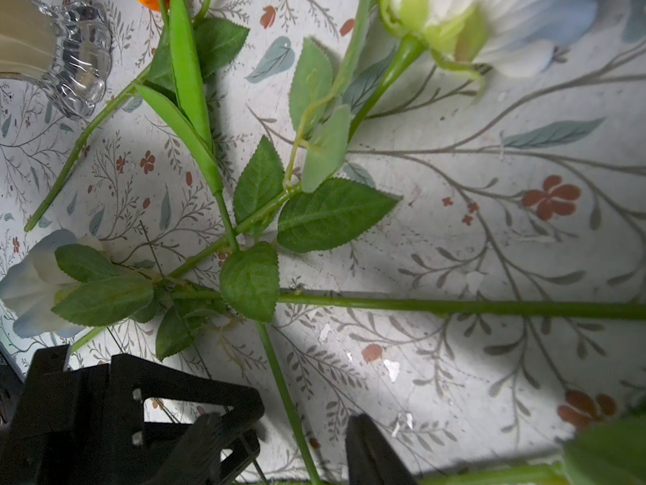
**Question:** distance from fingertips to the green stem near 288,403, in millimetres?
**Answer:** 80 mm

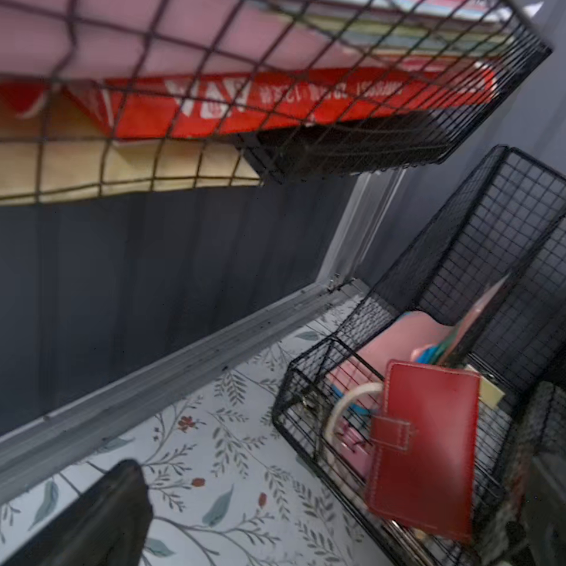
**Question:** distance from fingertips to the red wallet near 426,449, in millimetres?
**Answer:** 219 mm

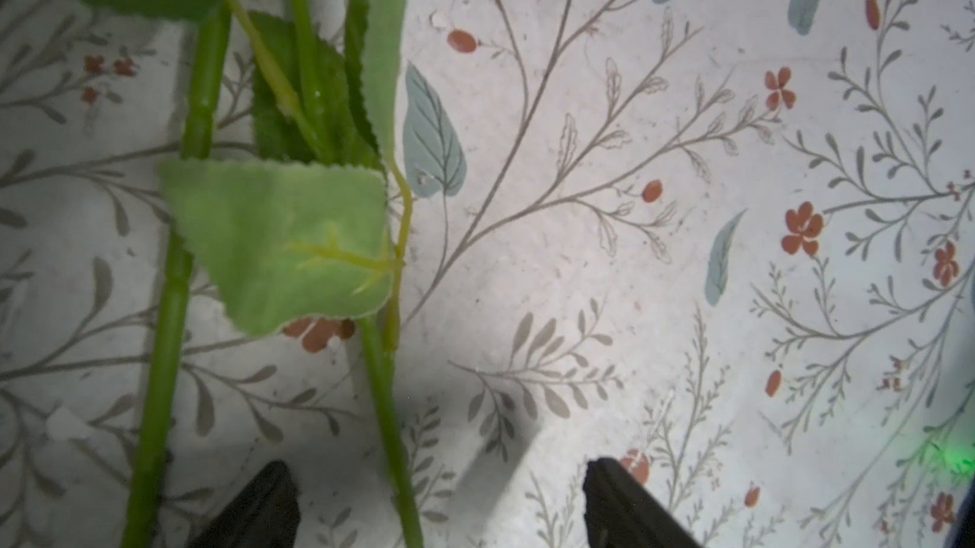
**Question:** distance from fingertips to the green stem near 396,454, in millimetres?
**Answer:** 13 mm

